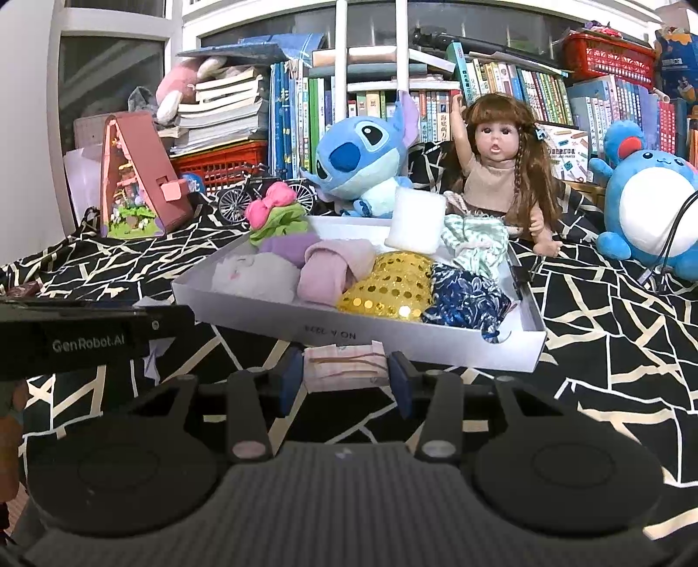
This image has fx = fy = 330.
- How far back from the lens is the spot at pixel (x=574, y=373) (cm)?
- Around 18.9 centimeters
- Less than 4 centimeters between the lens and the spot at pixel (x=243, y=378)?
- No
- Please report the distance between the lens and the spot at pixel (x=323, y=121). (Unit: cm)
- Around 56.3 centimeters
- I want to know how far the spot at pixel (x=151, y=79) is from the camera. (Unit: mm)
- Around 671 millimeters
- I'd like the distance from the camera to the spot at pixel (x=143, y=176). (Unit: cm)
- Around 49.2 centimeters
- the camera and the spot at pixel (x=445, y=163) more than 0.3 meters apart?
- Yes
